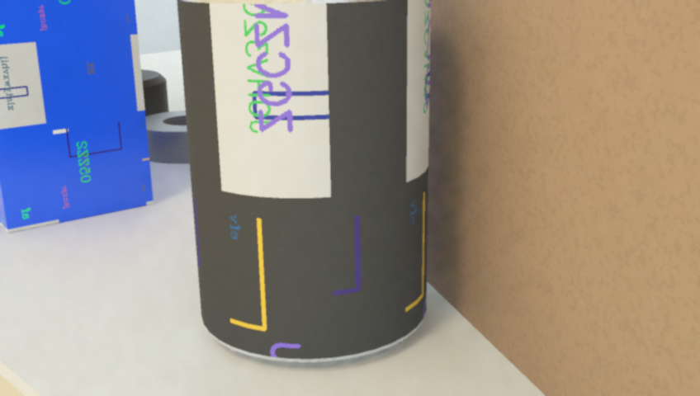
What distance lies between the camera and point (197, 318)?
27.0 centimetres

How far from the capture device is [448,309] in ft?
0.90

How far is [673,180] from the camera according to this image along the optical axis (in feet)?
0.53

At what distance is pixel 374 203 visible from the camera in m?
0.22

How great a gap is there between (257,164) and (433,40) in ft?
0.28

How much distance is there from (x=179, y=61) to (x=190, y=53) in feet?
2.27

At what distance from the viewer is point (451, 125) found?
0.858 ft

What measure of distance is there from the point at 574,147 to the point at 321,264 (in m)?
0.07

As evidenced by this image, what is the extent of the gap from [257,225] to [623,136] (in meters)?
0.10

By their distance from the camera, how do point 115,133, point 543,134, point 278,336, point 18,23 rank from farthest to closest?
point 115,133 → point 18,23 → point 278,336 → point 543,134

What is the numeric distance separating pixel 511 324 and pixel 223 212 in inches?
3.54

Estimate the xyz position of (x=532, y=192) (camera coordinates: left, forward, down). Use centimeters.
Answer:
(-4.9, 21.5, -0.1)

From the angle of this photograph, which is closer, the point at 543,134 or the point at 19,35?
the point at 543,134

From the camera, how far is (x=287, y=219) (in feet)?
0.72

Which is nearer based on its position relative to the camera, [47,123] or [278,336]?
[278,336]

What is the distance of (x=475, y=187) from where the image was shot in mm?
249

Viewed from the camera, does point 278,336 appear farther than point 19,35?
No

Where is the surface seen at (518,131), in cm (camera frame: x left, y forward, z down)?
(-4.6, 21.9, -1.8)

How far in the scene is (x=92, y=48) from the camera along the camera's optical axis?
14.01 inches

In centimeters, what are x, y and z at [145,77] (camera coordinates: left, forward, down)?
(14.0, 54.9, -8.2)

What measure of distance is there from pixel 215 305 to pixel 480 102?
100 mm

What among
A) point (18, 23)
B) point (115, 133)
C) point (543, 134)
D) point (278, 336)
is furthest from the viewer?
point (115, 133)

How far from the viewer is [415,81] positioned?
8.87 inches
